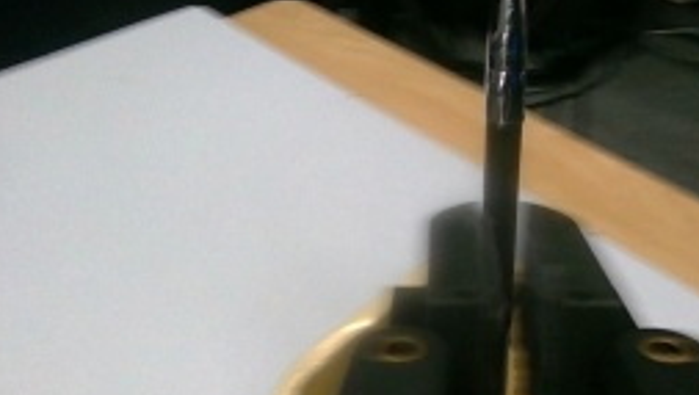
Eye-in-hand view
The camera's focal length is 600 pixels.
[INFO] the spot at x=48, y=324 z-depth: 0.303 m
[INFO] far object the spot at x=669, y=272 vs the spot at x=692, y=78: the spot at x=692, y=78
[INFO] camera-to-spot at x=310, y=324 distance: 0.292 m
